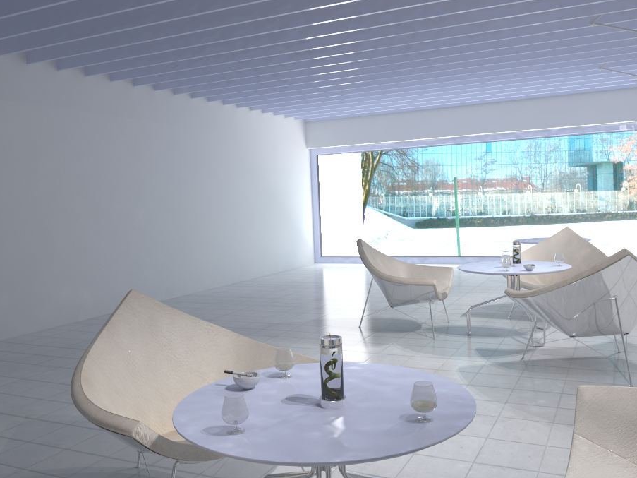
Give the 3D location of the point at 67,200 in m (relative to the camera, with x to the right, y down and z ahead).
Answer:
(-2.46, -0.38, 6.10)

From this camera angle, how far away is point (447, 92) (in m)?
8.57

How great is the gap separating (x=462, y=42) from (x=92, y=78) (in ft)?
12.2

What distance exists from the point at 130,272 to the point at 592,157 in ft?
25.3

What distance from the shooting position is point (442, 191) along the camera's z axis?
1159cm

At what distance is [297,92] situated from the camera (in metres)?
8.01

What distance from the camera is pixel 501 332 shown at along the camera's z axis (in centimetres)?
494

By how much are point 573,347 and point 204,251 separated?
16.4 feet

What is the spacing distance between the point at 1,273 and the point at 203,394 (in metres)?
4.35

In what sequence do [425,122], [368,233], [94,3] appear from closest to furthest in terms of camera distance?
[94,3]
[425,122]
[368,233]

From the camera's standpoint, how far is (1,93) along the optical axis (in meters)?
5.46

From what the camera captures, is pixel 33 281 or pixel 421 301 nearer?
pixel 421 301

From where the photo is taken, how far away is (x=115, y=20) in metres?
4.75

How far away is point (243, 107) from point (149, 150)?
7.15 feet

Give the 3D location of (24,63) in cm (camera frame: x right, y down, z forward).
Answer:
(-269, -160, 567)

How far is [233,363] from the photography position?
2616 millimetres

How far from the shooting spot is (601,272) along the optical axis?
349 centimetres

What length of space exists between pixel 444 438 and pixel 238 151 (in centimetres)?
774

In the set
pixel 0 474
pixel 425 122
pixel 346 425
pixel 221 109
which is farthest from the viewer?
pixel 425 122

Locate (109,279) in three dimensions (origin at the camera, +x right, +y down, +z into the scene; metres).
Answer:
(-2.21, 0.42, 6.60)

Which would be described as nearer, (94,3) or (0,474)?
(0,474)

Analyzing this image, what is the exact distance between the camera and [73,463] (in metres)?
2.72
